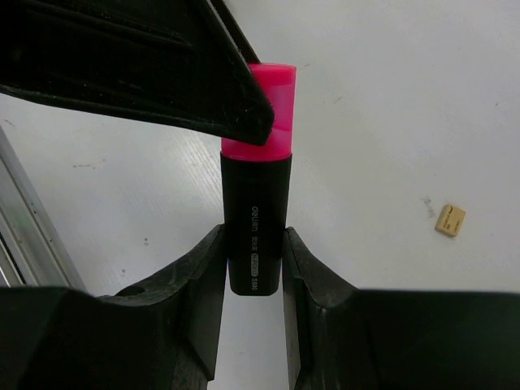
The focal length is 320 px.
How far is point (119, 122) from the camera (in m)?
0.41
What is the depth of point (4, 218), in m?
0.38
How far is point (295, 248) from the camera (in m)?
0.11
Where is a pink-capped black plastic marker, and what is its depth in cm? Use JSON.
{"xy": [258, 202], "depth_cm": 12.7}
